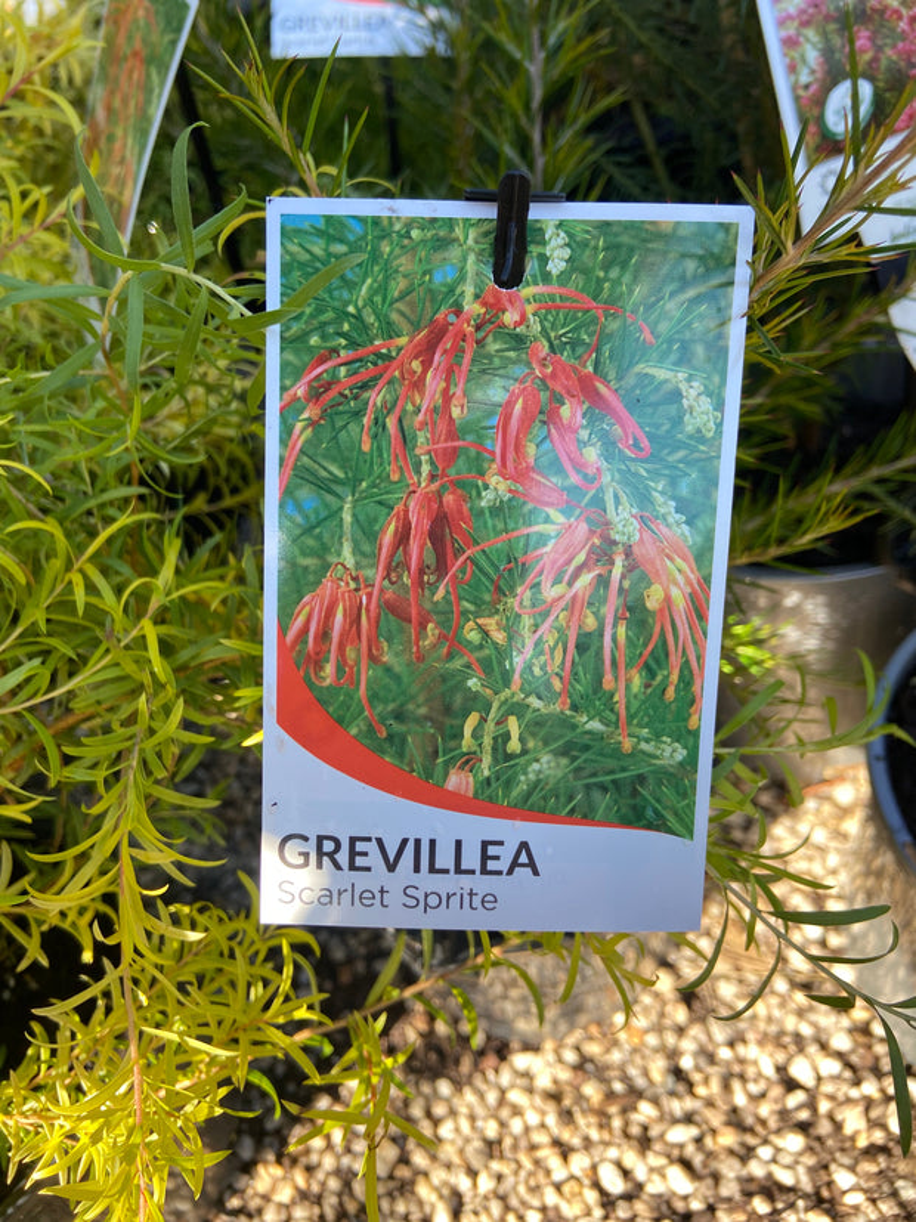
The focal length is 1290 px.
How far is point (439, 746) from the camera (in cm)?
25.3
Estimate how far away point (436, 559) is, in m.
0.245
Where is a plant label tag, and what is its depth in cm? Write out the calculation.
Position in the image: (492, 559)
Opposite edges: (474, 925), (539, 204)
Apparent size = sqrt((539 - 474)^2 + (925 - 204)^2) = 724 px
Physical size: about 13.8 cm
Depth = focal length * physical size / apparent size = 1290 * 13.8 / 724 = 24.6 cm
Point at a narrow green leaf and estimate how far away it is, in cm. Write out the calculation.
Position in the image: (182, 197)
Opposite edges: (182, 132), (189, 271)
Apparent size = sqrt((189 - 182)^2 + (271 - 132)^2) = 139 px
Physical size: about 2.2 cm
Depth = focal length * physical size / apparent size = 1290 * 2.2 / 139 = 20.4 cm
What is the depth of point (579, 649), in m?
0.249
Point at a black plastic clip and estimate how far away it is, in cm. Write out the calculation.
Position in the image: (511, 229)
Opposite edges: (507, 287), (516, 170)
Apparent size = sqrt((516 - 507)^2 + (287 - 170)^2) = 117 px
Physical size: about 2.1 cm
Depth = focal length * physical size / apparent size = 1290 * 2.1 / 117 = 23.2 cm
